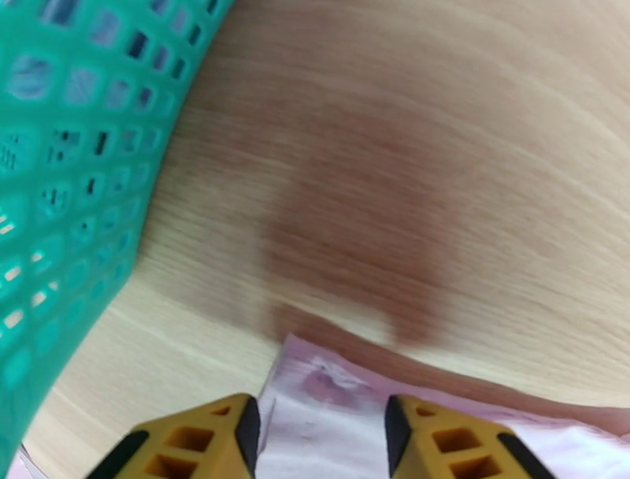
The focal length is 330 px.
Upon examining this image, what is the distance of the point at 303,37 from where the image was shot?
8.7cm

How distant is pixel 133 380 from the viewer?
12.6 cm

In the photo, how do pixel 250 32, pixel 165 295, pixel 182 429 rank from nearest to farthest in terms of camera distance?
pixel 182 429 < pixel 250 32 < pixel 165 295

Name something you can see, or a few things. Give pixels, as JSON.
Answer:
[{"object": "green mesh basket", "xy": [72, 157]}]

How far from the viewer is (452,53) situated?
8.2 cm

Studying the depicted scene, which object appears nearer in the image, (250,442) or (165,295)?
(250,442)

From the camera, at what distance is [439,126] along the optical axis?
0.288 ft

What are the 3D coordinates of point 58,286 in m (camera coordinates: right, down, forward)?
(-0.063, 0.010, 0.060)

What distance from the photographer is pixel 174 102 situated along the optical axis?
3.29 inches

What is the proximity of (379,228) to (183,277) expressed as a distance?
0.069m

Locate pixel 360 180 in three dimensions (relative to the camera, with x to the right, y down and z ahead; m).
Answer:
(0.012, -0.019, 0.094)

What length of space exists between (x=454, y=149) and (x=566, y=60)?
62 mm

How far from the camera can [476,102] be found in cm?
8.4

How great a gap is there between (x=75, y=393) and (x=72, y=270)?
141mm

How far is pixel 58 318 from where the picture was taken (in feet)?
0.201

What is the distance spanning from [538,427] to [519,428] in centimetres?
1.2

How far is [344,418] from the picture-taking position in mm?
113

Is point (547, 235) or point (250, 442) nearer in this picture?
point (250, 442)
